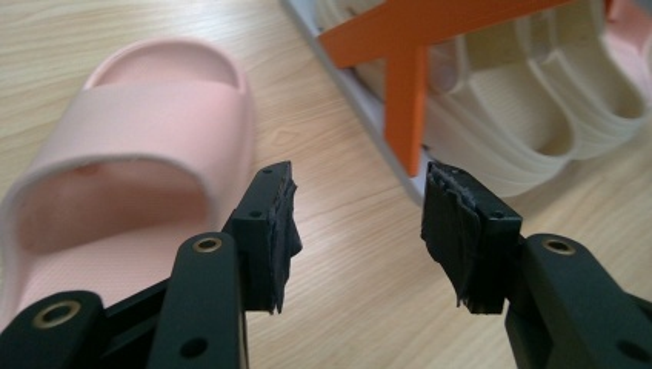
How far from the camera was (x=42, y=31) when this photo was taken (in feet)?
0.752

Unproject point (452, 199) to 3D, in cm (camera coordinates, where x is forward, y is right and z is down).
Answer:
(8.9, 3.4, 0.4)

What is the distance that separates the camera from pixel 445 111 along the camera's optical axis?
9.05 inches

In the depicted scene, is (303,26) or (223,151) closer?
(223,151)

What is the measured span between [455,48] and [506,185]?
9.8cm

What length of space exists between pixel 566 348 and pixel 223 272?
0.193ft

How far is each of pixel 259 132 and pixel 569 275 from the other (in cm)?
20.8

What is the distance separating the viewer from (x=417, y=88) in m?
0.207

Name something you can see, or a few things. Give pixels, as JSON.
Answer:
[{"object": "slipper", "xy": [126, 168]}]

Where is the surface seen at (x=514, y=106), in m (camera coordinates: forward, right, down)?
(0.253, 0.145, -0.059)

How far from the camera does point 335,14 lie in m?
0.268

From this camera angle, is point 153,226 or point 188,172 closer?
point 188,172

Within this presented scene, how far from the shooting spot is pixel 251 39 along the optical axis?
0.279 metres

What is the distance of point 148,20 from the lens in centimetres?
25.9

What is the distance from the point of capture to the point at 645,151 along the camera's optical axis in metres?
0.353

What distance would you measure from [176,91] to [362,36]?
13.6 centimetres

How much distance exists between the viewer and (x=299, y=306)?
0.191m

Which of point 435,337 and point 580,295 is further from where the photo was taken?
point 435,337
